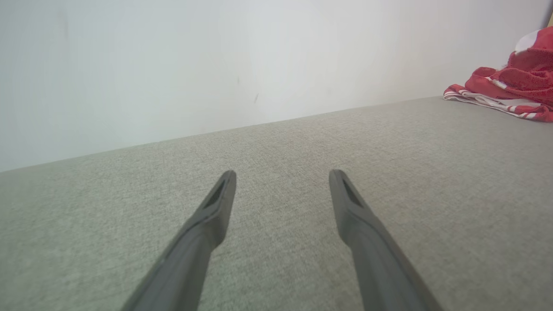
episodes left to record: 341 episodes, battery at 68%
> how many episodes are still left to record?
There are 341 episodes left to record.
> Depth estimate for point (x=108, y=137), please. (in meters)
0.397 metres.
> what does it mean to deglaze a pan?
loosening the browned bits with liquid
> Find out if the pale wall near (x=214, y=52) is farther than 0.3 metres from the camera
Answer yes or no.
Yes.
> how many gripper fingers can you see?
There are two gripper fingers in view.
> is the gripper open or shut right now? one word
Open
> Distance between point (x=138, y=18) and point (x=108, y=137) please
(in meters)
0.201 metres.
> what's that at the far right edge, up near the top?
a crumpled red and white cloth
